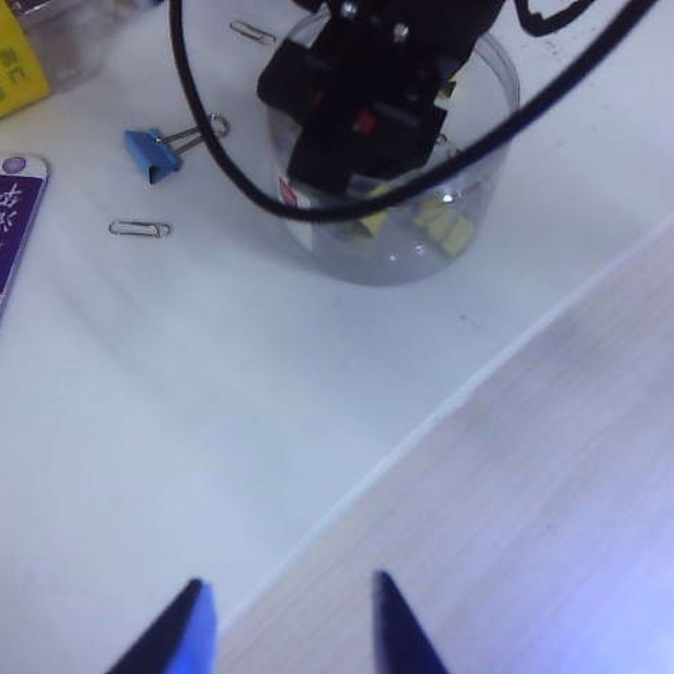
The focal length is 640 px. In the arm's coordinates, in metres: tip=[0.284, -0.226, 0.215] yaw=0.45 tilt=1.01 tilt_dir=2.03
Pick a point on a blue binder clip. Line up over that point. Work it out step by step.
Blue binder clip: pixel (152, 150)
Where the gripper would land: (334, 657)
Offset right in the picture ~ -0.092 m
Offset up in the picture ~ 0.210 m
Picture right, in the arm's axes = (cos(yaw), sin(yaw)) = (cos(0.45), sin(0.45)) = (0.900, 0.435)
Picture up, in the arm's axes = (-sin(yaw), cos(yaw)) = (-0.435, 0.900)
Move = offset right * picture right + offset up * picture up = -0.092 * (0.900, 0.435) + 0.210 * (-0.435, 0.900) = (-0.174, 0.149) m
New position = tip + move = (0.284, -0.226) + (-0.174, 0.149) = (0.110, -0.077) m
Length of the move = sqrt((-0.174)**2 + 0.149**2) = 0.229 m
Lined up already (within 0.02 m)? 0.229 >= 0.02, so no
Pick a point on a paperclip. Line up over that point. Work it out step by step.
Paperclip: pixel (239, 27)
Where the gripper would land: (334, 657)
Offset right in the picture ~ -0.061 m
Offset up in the picture ~ 0.303 m
Picture right, in the arm's axes = (cos(yaw), sin(yaw)) = (cos(0.45), sin(0.45)) = (0.900, 0.435)
Picture up, in the arm's axes = (-sin(yaw), cos(yaw)) = (-0.435, 0.900)
Move = offset right * picture right + offset up * picture up = -0.061 * (0.900, 0.435) + 0.303 * (-0.435, 0.900) = (-0.187, 0.246) m
New position = tip + move = (0.284, -0.226) + (-0.187, 0.246) = (0.097, 0.020) m
Length of the move = sqrt((-0.187)**2 + 0.246**2) = 0.309 m
Lined up already (within 0.02 m)? 0.309 >= 0.02, so no
